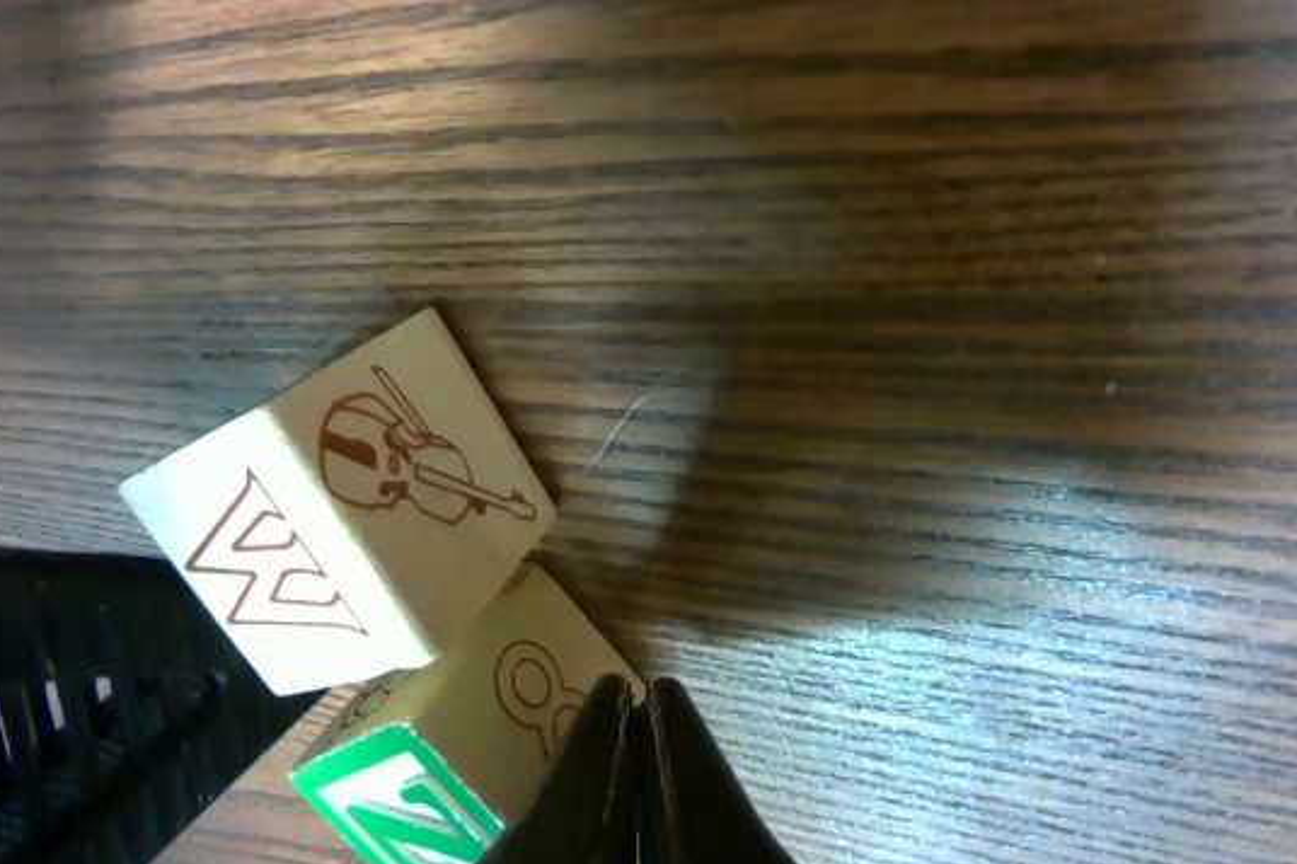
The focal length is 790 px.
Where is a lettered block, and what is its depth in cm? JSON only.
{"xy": [347, 516], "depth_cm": 7.4}
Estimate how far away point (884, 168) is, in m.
0.070
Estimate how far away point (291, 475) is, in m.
0.073
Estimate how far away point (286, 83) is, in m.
0.088
